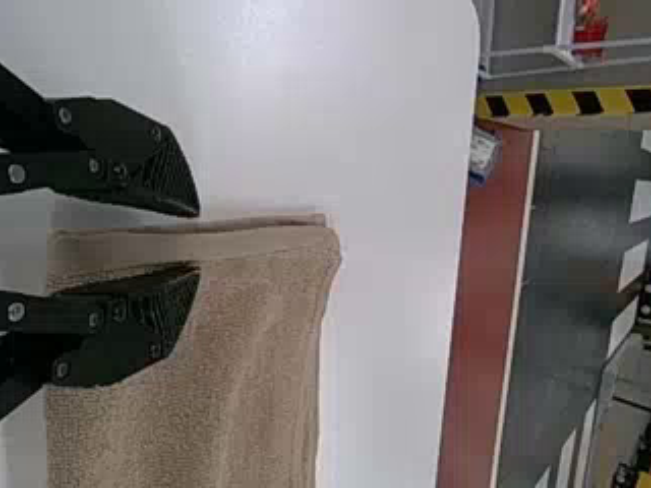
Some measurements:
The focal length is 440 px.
From the camera, how far is point (627, 247)? Use a full sentence.
Point (627, 247) has a depth from the camera of 5.622 m.
Looking at this photo, is point (298, 285) or point (454, 37) farther from where the picture was taken? Use a full sentence.
Ranking point (298, 285) and point (454, 37) by depth, the farther comes out as point (454, 37).
hey which is further back, point (424, 407) or point (161, 448)
Use a full sentence.
Between point (424, 407) and point (161, 448), the more distant from the lens is point (424, 407).
